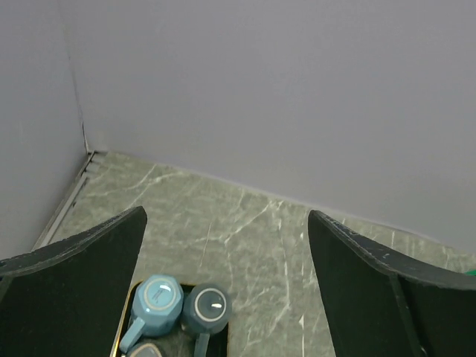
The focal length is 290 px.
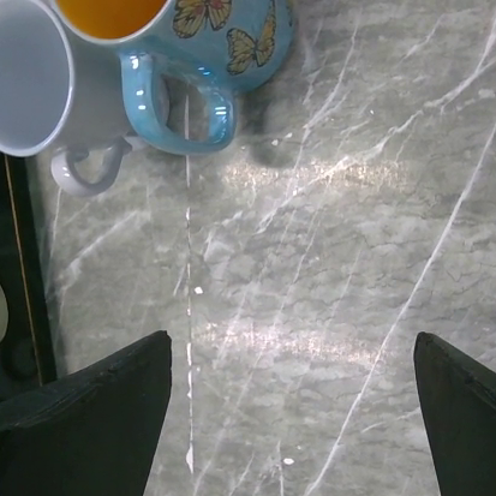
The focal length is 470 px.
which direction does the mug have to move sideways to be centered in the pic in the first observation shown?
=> Right.
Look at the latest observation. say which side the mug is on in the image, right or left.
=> Left.
